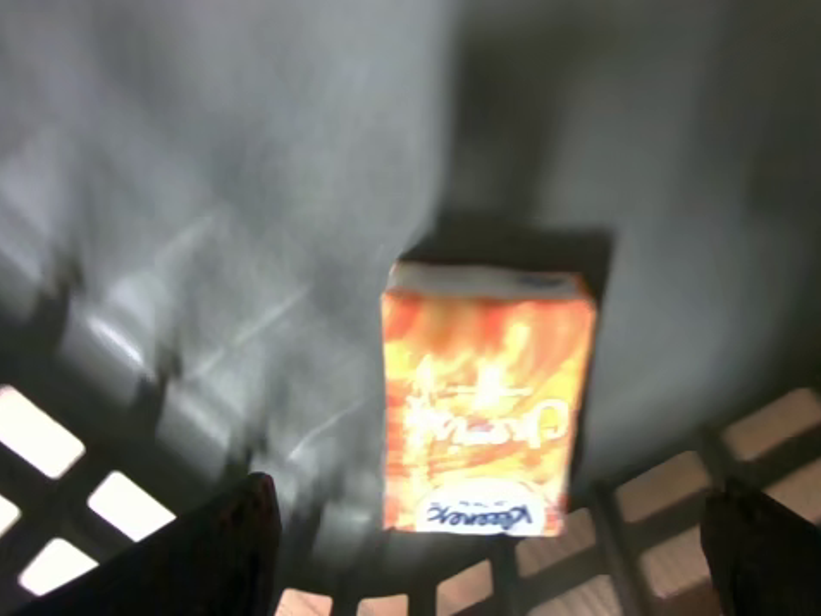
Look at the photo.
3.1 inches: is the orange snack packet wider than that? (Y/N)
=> N
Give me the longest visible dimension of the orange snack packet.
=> About 2.9 inches
